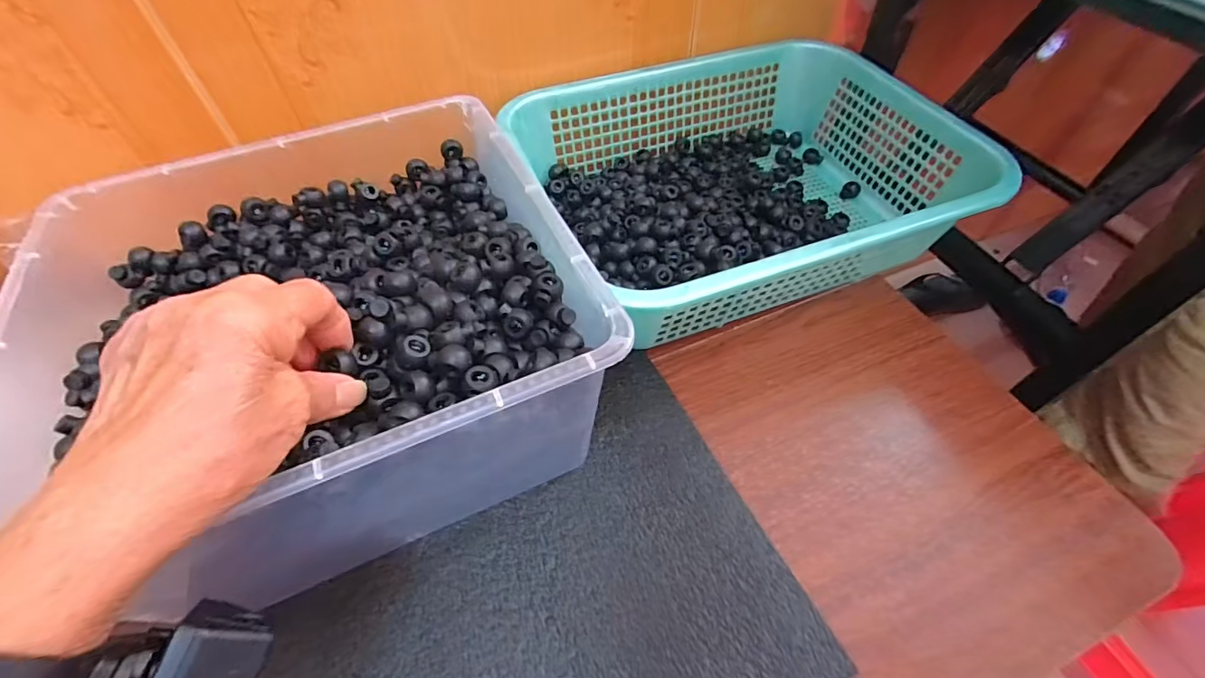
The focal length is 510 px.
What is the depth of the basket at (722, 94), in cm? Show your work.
Opposite edges: (612, 289), (1011, 154)
Physical size ≈ 39.2 cm
Apparent size = √((1011 − 612)² + (289 − 154)²) = 421 px
Depth = focal length × physical size / apparent size = 510 × 39.2 / 421 = 47.5 cm
